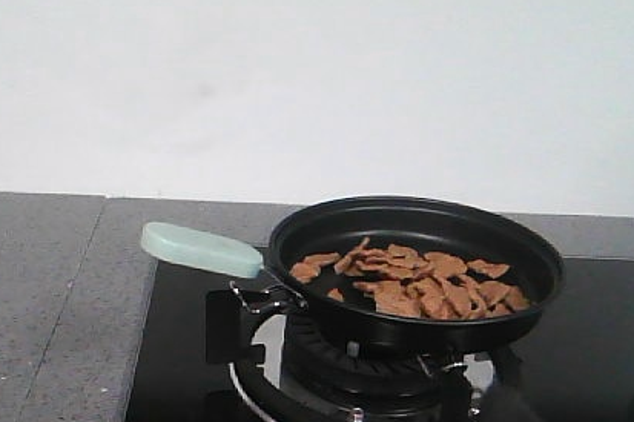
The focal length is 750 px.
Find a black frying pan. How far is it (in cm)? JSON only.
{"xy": [467, 232], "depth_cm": 48.8}
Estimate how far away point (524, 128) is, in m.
0.673
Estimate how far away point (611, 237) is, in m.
0.674
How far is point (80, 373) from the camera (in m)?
0.464
